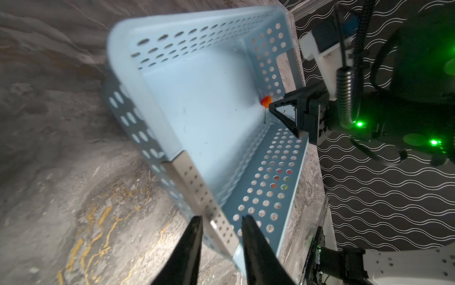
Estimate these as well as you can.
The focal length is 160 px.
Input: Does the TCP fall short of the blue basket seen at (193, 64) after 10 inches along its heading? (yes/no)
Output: No.
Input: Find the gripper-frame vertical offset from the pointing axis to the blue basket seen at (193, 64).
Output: 2.8 inches up.
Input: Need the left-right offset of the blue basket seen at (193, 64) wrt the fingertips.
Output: 1.6 inches left.
